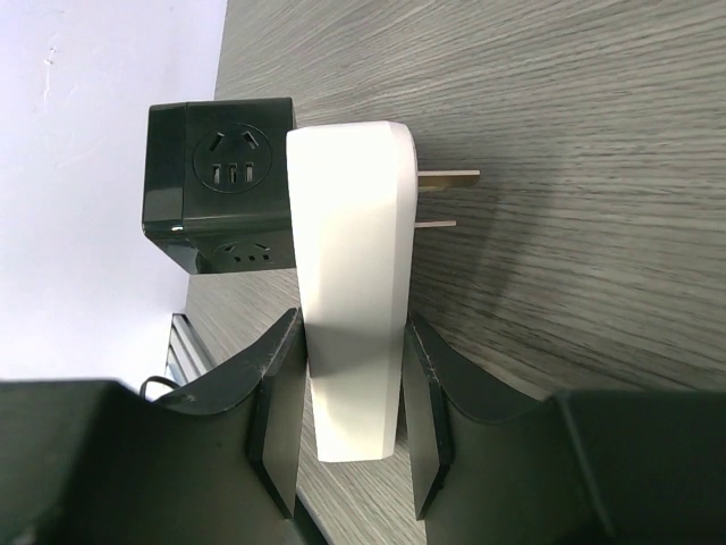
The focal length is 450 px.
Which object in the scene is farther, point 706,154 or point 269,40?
point 269,40

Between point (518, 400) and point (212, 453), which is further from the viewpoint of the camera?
point (518, 400)

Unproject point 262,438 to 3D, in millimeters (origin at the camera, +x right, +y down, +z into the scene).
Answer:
(-18, 29, 77)

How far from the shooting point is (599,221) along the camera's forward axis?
123 millimetres

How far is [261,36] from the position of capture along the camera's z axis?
400 mm

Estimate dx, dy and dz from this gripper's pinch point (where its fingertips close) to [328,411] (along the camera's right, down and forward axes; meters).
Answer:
(-0.010, 0.030, 0.003)

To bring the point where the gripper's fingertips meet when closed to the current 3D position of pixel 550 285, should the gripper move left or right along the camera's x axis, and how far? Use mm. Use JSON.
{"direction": "right", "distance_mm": 59}

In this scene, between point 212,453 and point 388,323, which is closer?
point 212,453

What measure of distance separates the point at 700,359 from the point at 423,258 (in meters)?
0.103

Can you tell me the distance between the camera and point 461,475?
6.1 cm

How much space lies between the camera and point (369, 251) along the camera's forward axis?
11.5 centimetres

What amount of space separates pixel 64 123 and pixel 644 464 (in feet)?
2.068

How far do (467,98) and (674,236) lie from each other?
94mm

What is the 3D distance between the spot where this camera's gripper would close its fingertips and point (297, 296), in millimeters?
142

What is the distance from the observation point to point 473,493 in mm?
63

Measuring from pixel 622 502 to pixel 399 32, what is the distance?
22.6cm

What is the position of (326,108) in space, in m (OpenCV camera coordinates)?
(-0.024, -0.101, 0.274)

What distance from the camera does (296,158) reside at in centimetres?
10.9

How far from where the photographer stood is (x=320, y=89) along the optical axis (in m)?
0.283

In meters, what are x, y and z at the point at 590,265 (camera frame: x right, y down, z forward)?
(0.063, -0.002, 0.124)

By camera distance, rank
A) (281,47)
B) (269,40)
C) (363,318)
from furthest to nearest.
(269,40) > (281,47) > (363,318)

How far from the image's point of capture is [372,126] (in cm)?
11.3

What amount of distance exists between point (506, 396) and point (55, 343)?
63.0 centimetres

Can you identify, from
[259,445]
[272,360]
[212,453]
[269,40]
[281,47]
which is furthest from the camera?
[269,40]

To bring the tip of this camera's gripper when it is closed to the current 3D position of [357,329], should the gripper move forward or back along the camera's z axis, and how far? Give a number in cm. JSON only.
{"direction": "back", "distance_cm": 2.0}

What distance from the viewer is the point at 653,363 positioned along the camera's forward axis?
0.354 ft
